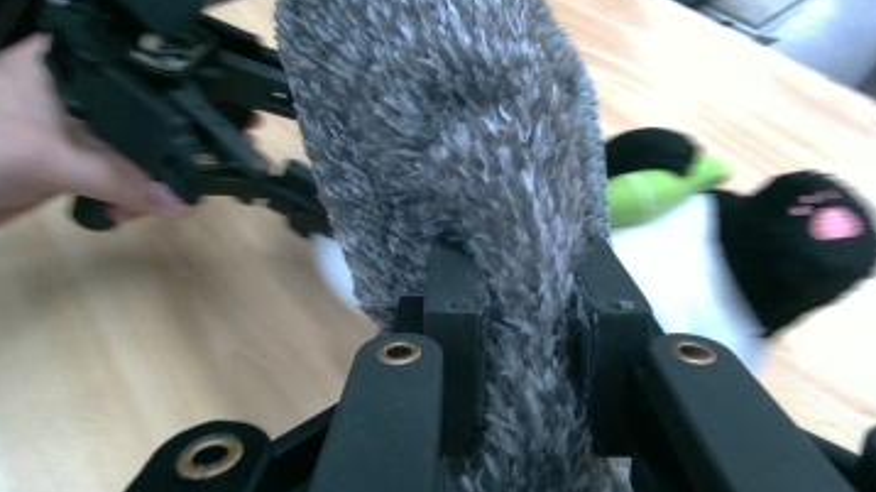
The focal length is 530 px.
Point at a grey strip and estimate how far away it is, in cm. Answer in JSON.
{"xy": [468, 165], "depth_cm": 8.8}
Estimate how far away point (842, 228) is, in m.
0.170
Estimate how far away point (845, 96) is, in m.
0.410
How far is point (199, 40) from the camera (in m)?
0.234
